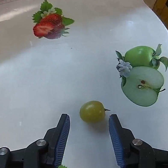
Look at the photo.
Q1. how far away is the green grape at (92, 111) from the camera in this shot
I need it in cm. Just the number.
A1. 14

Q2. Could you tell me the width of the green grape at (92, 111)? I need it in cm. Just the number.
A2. 3

